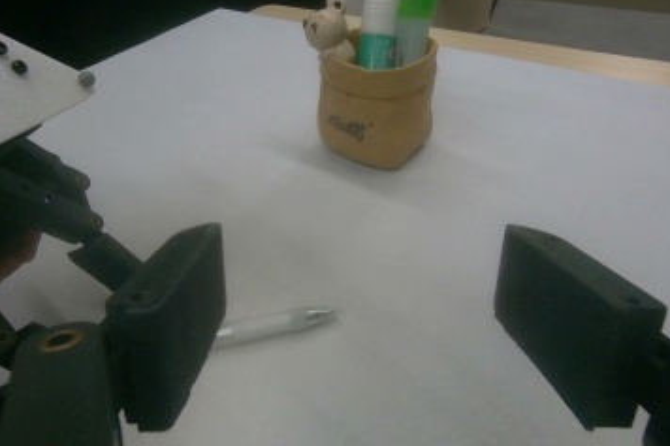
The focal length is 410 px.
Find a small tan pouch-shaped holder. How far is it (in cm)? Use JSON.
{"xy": [375, 102], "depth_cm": 26.3}
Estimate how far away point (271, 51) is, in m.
0.479
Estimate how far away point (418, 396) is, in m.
0.183
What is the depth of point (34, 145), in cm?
18.9
